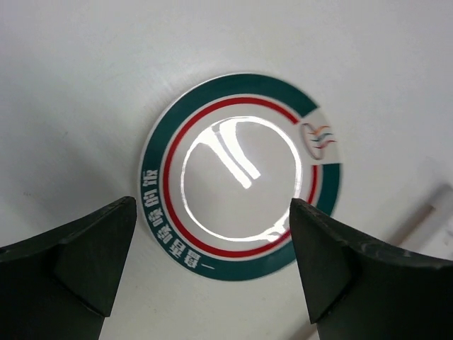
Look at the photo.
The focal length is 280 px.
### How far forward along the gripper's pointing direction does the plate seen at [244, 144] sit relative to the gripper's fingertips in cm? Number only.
11.6

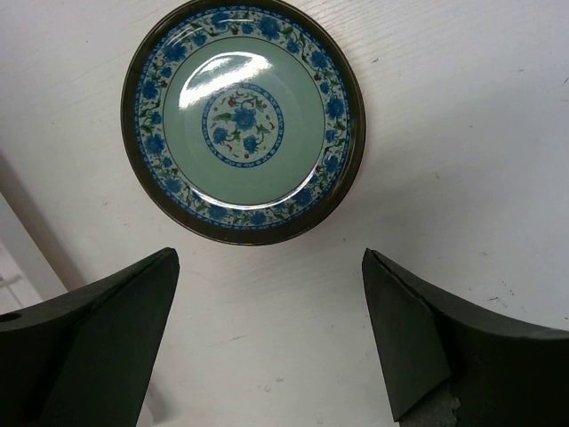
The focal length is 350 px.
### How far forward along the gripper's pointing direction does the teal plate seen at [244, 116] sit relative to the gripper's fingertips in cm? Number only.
11.1

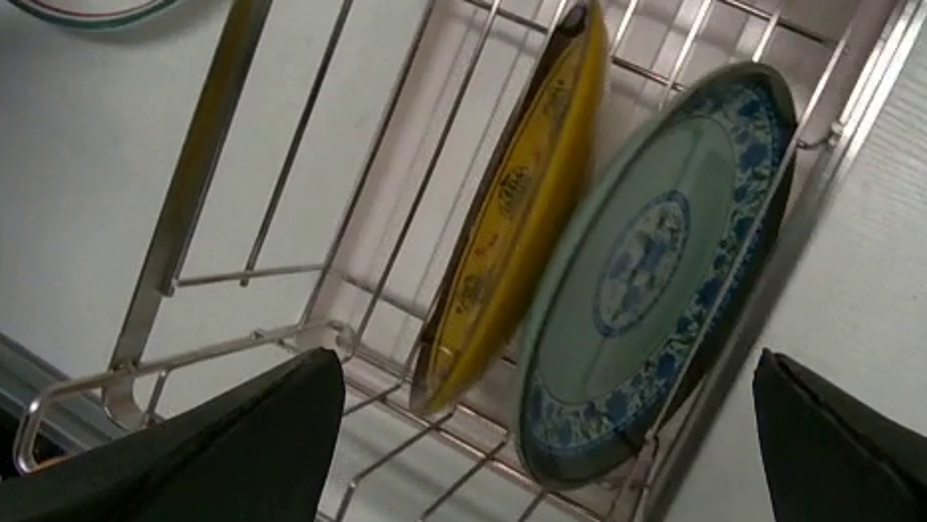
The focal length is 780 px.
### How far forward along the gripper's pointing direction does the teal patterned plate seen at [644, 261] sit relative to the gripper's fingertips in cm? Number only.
8.3

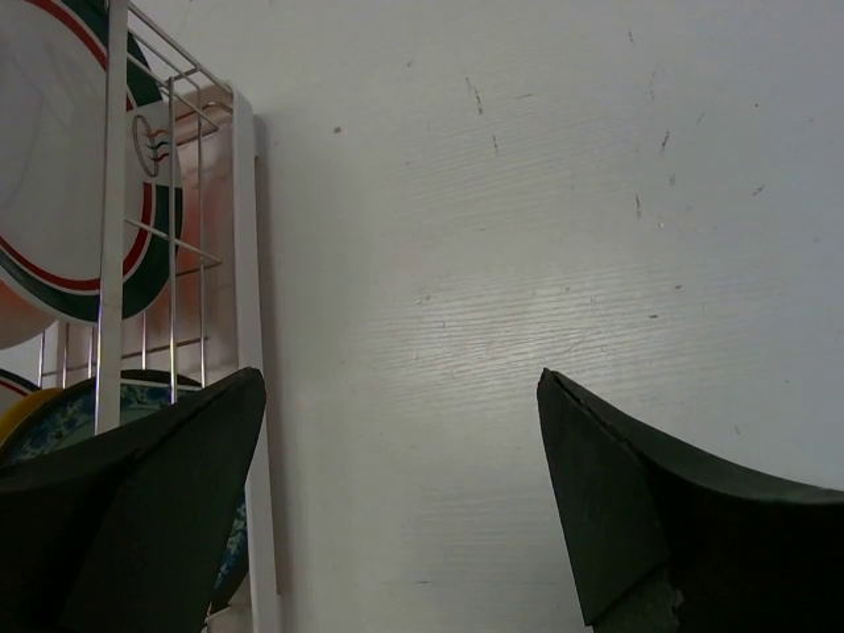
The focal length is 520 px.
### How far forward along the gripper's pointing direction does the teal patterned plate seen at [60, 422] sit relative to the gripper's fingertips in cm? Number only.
5.3

